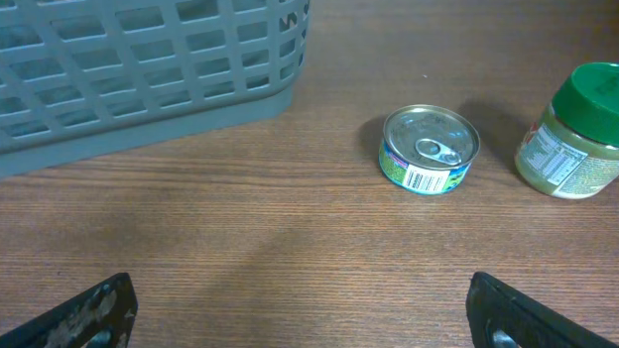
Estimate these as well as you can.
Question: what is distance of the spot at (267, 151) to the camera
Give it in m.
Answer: 0.297 meters

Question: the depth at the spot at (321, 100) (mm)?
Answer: 344 millimeters

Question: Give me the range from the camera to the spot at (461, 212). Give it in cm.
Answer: 25.4 centimeters

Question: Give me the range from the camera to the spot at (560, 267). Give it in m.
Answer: 0.226 meters

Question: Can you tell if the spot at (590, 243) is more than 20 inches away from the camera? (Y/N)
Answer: N

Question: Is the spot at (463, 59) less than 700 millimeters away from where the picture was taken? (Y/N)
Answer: Y

